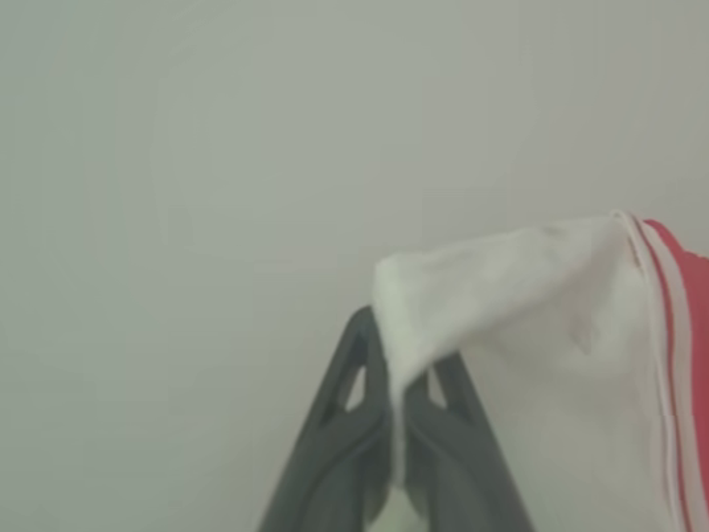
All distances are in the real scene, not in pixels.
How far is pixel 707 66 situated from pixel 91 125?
0.261 meters

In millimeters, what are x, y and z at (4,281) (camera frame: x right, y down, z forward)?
(-143, 6, 279)

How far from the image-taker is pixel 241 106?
0.871ft

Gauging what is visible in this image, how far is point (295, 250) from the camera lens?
0.284m

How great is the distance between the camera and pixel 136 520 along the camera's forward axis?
0.317 meters

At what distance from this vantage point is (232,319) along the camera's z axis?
291 mm

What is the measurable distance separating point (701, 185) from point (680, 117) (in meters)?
0.035

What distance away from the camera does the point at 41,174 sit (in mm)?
268

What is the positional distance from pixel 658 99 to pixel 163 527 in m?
0.306

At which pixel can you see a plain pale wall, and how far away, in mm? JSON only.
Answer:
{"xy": [105, 89], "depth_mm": 260}

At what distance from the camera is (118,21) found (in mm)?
254

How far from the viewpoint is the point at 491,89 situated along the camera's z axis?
10.63 inches

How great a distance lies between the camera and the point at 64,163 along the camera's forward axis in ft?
0.877

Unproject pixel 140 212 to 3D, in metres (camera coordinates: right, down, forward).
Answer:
(-0.087, -0.022, 0.275)

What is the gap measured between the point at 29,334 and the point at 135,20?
138 millimetres
